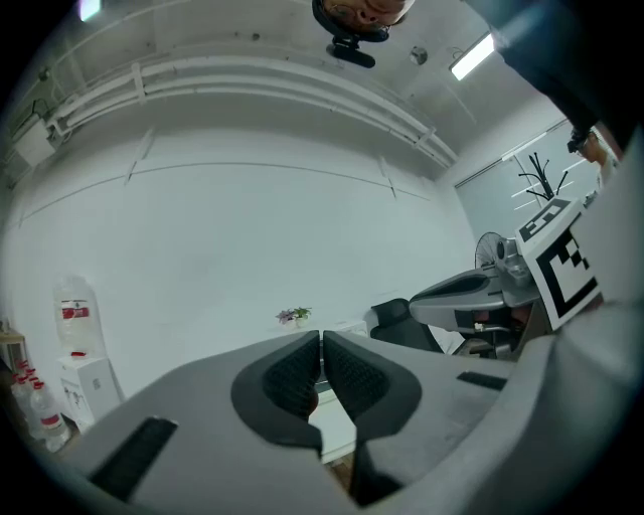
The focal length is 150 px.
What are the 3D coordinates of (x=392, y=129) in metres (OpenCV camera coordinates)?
(0.879, -1.563, 1.417)

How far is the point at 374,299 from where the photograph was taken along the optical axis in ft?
3.657

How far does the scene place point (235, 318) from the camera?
759mm

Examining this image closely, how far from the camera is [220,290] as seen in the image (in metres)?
0.767

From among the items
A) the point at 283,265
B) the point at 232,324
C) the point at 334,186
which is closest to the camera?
the point at 232,324

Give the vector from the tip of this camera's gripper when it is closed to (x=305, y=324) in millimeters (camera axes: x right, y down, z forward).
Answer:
(-72, 227, 494)

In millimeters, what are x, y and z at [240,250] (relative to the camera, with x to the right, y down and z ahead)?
(-486, -40, 866)

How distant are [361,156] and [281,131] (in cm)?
93.1

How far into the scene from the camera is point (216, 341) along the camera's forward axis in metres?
0.684

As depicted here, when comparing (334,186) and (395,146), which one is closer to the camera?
(334,186)

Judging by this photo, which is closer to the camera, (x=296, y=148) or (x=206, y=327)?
(x=206, y=327)

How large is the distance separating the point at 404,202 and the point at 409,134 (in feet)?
3.146

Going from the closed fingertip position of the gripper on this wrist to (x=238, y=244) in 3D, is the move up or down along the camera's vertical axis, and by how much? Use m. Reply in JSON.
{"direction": "up", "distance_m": 0.131}

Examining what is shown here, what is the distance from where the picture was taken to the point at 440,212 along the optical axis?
1.954 metres

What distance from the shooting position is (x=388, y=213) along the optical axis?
143.9 centimetres

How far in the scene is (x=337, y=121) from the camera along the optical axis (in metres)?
1.595

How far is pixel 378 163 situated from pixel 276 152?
123.9cm

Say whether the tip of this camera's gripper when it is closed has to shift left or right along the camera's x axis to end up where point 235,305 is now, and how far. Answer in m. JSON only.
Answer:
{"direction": "left", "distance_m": 0.488}

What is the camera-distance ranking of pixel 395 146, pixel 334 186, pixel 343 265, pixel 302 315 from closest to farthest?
pixel 302 315, pixel 343 265, pixel 334 186, pixel 395 146

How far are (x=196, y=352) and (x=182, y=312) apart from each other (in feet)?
0.783

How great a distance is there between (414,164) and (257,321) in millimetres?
2965

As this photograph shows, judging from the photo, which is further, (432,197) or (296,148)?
(432,197)

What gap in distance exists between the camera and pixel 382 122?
4.355 ft

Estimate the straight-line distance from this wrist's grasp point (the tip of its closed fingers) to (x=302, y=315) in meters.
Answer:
0.538

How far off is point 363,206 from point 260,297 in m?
1.141

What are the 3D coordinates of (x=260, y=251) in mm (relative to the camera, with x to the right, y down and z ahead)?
(-376, -35, 907)

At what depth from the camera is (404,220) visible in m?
1.507
